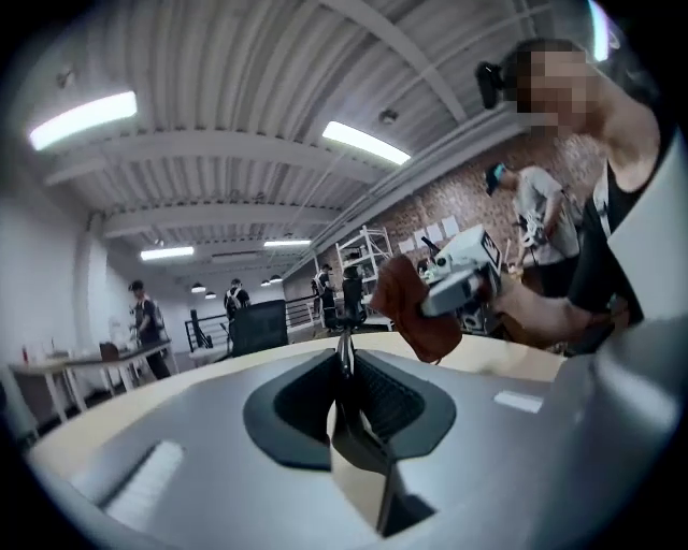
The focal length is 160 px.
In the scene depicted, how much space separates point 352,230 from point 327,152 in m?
2.04

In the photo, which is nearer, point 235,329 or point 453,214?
point 235,329

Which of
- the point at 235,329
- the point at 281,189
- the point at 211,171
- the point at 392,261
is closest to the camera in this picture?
the point at 392,261

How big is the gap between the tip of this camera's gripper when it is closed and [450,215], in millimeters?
2840

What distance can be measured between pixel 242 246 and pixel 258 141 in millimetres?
3387

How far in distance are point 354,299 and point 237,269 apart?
4.00m

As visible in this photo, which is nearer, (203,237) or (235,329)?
(235,329)

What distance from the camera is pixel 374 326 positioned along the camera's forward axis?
10.541 ft

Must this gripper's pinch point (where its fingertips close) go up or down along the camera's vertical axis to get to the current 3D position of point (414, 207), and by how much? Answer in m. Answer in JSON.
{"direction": "up", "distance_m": 1.212}

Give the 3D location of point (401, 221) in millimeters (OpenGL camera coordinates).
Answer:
(1142, 960, -2894)

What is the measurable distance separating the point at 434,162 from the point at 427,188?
1.513 ft

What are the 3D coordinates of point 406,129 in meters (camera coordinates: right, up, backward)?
(1.006, 2.202, -1.897)

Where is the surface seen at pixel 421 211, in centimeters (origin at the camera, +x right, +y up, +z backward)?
(140.0, 106.5, -254.2)

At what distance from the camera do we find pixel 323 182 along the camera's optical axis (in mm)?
2950

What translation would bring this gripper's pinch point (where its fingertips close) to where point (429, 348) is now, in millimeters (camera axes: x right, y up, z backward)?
(100, -41, -63)

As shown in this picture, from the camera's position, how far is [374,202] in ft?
10.88

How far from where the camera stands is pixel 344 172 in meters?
2.42

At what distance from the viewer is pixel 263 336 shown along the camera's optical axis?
1115 mm

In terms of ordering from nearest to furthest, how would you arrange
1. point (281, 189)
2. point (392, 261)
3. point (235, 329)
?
1. point (392, 261)
2. point (235, 329)
3. point (281, 189)

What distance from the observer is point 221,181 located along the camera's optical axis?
2125 millimetres

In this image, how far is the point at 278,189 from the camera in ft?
9.37

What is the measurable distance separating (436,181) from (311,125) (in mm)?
2113

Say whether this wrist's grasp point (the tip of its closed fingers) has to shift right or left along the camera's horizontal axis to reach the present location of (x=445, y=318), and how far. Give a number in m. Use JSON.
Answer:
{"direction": "right", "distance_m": 0.120}

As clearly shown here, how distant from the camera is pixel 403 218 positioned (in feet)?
9.34

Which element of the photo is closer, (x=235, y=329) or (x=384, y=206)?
(x=235, y=329)

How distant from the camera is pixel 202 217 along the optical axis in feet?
7.90

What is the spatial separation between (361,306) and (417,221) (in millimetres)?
1772
